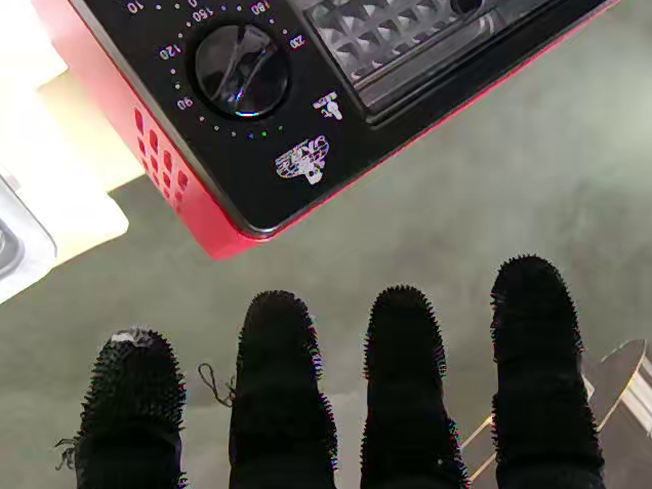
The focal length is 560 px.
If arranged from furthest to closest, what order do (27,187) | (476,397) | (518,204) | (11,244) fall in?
(518,204)
(476,397)
(27,187)
(11,244)

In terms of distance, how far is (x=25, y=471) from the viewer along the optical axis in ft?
1.72

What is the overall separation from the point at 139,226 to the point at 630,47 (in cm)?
80.4

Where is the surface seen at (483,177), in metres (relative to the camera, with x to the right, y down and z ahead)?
(0.220, -0.093, 0.759)

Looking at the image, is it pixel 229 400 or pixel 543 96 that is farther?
pixel 543 96

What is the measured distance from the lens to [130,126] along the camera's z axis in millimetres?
300

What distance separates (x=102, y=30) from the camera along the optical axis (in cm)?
22.3

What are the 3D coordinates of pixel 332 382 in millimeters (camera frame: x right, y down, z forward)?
(10, 157, 639)

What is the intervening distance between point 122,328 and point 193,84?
0.40 m

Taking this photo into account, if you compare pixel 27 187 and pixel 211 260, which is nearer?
pixel 27 187

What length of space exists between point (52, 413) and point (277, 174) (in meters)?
0.42

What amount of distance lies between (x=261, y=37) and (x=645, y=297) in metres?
0.82

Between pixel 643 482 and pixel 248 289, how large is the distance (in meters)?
0.61

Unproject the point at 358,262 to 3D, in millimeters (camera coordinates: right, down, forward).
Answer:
(41, 23, 678)

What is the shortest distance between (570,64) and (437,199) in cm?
32.6

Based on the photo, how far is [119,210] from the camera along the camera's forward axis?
58.1cm

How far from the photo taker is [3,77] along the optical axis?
46.0cm

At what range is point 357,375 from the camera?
65.4 centimetres

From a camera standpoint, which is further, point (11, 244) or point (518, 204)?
point (518, 204)

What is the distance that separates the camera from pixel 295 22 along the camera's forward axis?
0.785 ft

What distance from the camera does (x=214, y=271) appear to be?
2.021 ft

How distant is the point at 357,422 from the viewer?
641 mm

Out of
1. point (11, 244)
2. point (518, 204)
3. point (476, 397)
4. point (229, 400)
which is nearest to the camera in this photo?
point (11, 244)
